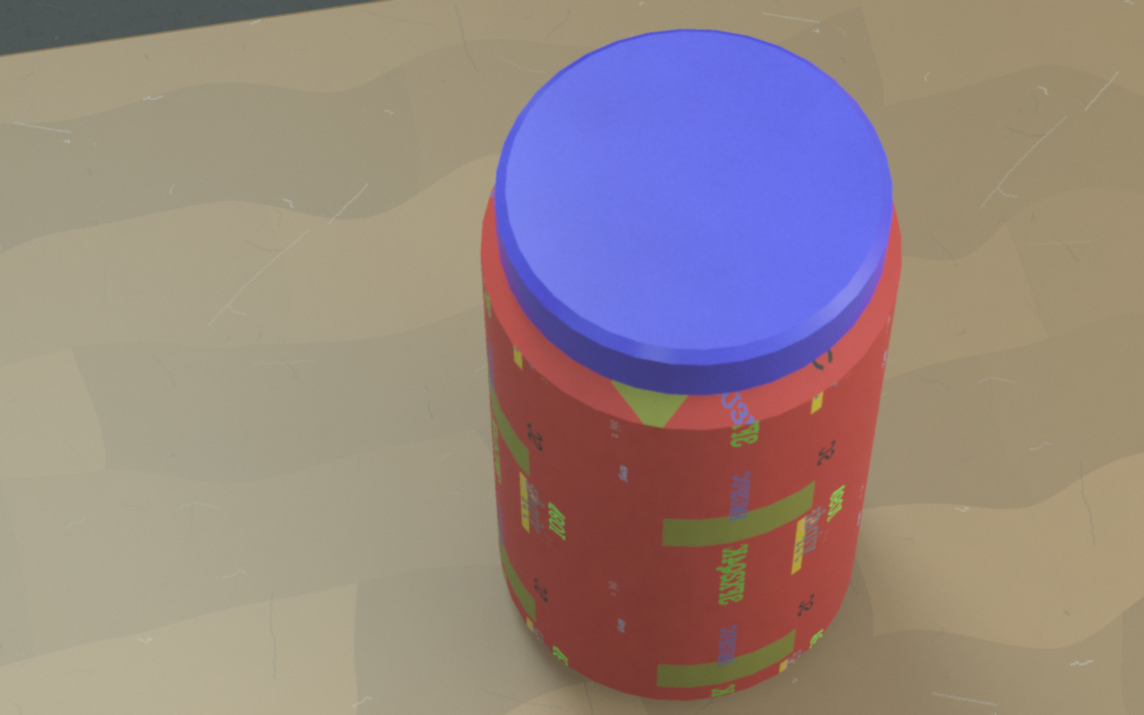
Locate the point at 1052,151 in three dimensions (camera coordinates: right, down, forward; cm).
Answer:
(11.3, -4.9, 74.1)

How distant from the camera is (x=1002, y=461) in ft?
2.297

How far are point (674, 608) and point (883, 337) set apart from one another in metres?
0.082

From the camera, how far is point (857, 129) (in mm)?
567

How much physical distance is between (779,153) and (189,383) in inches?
7.74

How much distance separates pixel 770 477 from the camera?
0.582 m

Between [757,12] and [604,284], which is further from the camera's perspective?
[757,12]

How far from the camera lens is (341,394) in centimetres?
71.0

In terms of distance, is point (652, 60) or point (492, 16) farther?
point (492, 16)

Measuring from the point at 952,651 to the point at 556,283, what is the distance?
0.556ft

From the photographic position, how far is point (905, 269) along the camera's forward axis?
0.725 metres

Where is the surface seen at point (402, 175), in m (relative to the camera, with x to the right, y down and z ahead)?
(-0.040, -0.043, 0.739)

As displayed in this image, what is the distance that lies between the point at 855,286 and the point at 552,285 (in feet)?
0.175

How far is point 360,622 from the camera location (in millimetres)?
682

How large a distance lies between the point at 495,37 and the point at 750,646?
0.184m

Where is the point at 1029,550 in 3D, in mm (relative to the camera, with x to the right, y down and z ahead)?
(100, 42, 689)

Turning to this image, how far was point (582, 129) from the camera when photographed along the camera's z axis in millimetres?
568

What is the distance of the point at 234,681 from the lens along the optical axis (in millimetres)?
675

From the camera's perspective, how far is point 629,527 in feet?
1.961

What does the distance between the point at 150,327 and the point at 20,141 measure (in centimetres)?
6.2
